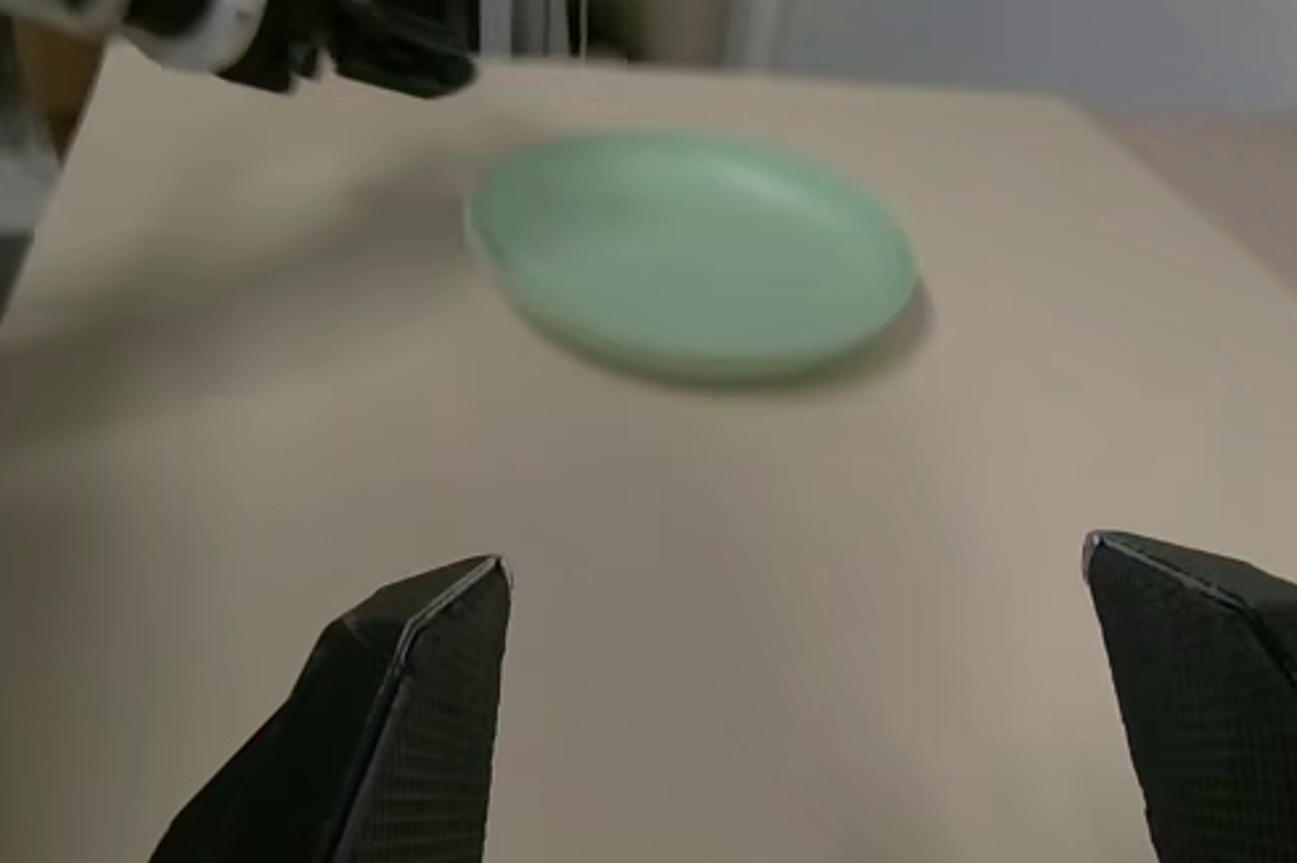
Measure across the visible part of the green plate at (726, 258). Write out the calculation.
Physical size ≈ 19.0 cm
Edges: (488, 258), (911, 258)
Size in pixels = 911 - 488 = 423 px
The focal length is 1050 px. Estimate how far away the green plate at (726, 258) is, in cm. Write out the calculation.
Depth = focal length * physical size / size in pixels = 1050 * 19.0 / 423 = 47.2 cm
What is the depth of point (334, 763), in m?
0.064
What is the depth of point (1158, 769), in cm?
8.8
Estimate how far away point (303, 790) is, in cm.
6.2
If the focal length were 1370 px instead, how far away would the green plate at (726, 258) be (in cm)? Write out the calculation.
Depth = focal length * physical size / size in pixels = 1370 * 19.0 / 423 = 61.5 cm
